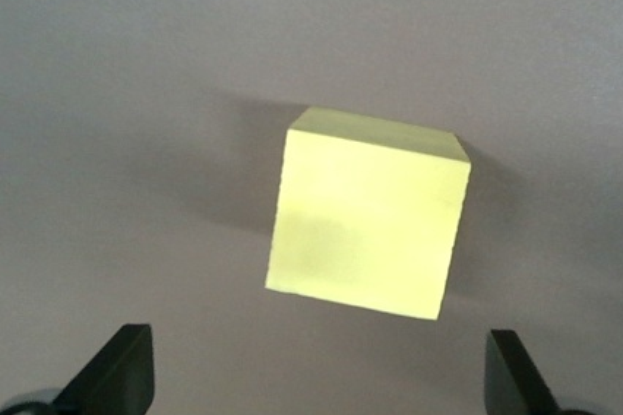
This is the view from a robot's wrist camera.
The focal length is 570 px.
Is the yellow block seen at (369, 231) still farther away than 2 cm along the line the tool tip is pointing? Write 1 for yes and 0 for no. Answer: 1
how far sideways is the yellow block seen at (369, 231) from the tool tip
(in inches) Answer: Right 0.6 in.
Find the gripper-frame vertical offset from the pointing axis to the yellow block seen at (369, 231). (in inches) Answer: Up 1.1 in.
